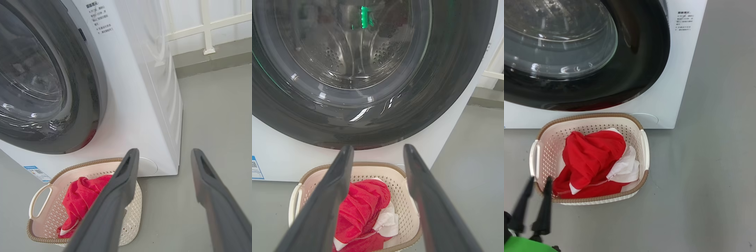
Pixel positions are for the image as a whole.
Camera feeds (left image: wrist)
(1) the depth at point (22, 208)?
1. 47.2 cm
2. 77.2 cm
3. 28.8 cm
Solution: 2.
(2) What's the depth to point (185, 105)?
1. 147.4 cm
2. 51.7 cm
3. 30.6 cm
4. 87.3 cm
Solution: 4.
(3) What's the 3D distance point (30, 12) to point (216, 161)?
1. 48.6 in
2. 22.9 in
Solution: 2.
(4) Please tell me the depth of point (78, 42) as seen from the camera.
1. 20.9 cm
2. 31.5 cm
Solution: 2.
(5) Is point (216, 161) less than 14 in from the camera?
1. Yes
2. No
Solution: 2.
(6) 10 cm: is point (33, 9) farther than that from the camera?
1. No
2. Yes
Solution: 2.
